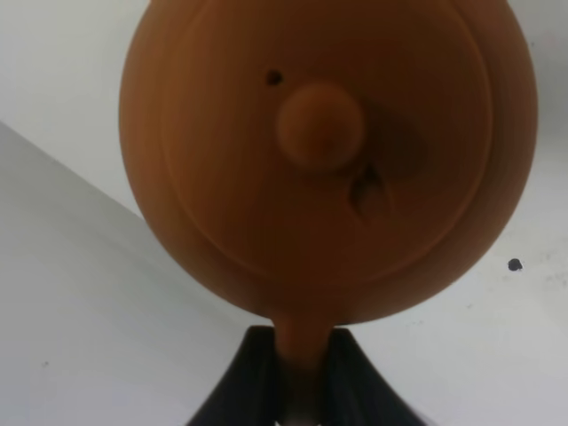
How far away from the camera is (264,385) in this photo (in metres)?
0.093

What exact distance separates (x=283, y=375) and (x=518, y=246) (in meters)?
0.158

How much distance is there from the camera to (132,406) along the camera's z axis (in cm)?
37.7

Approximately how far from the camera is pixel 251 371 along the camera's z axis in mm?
98

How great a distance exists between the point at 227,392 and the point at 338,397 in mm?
20

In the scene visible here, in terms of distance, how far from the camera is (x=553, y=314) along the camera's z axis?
0.255m

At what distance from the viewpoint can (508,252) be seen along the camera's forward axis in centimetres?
23.4

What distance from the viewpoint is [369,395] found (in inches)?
3.56

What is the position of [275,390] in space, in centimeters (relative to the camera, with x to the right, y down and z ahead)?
(-0.2, 3.4, 10.6)

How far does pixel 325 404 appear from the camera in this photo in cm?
10.8

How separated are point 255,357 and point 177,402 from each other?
315 millimetres

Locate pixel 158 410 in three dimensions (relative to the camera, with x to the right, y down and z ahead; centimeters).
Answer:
(-9.2, 13.8, 38.4)

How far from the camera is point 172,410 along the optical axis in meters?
0.389

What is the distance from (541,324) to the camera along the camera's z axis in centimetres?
26.5

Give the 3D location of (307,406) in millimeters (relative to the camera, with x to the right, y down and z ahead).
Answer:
(4, 38, 106)
